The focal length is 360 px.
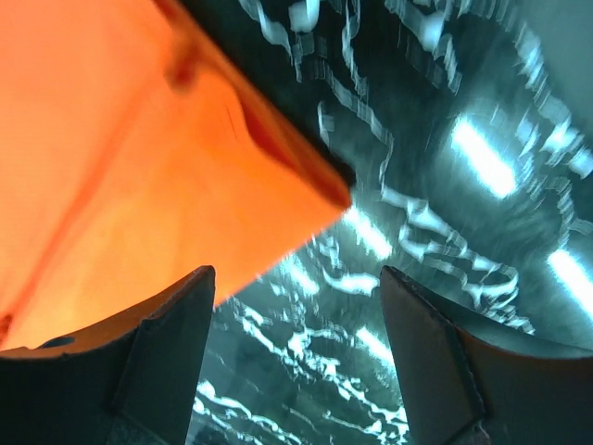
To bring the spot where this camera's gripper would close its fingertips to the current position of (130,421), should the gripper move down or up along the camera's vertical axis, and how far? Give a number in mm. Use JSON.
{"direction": "down", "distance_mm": 22}

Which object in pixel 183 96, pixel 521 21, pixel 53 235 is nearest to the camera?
pixel 521 21

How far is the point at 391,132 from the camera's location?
16.7 cm

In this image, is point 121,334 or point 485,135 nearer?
point 121,334

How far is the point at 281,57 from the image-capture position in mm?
160

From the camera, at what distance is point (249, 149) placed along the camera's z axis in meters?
0.186

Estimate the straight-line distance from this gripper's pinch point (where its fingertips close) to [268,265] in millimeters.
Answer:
82

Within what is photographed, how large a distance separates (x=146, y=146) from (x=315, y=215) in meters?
0.102

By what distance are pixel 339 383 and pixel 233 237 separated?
158 mm

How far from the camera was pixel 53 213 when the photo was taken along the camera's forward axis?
0.825ft

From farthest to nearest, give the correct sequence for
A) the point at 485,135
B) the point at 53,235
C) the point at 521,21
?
1. the point at 53,235
2. the point at 485,135
3. the point at 521,21

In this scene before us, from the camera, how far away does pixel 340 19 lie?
14.6 centimetres

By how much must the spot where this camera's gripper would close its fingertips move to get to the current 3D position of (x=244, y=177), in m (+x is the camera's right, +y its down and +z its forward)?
(-0.029, -0.046, 0.047)

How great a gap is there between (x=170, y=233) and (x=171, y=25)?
12.4 centimetres

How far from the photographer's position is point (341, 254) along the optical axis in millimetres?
216

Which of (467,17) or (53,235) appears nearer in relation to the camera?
(467,17)

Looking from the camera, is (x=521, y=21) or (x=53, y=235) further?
(x=53, y=235)

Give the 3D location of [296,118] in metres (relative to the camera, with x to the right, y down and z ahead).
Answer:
(-0.002, -0.052, 0.174)

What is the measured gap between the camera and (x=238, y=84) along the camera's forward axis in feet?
0.555

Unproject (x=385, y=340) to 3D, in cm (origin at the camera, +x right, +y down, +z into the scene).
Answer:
(5.9, 7.9, 25.1)

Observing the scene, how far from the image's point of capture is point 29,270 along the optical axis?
29.8 cm

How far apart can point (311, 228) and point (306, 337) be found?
0.109 metres

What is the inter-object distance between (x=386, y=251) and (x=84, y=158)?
18.9 cm

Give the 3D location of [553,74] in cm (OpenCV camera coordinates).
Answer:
(9.8, -5.9, 13.9)

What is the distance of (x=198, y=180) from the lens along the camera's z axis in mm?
206

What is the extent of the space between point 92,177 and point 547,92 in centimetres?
24.3

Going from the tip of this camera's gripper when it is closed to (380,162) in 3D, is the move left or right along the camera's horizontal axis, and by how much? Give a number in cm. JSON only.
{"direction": "right", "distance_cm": 4.1}
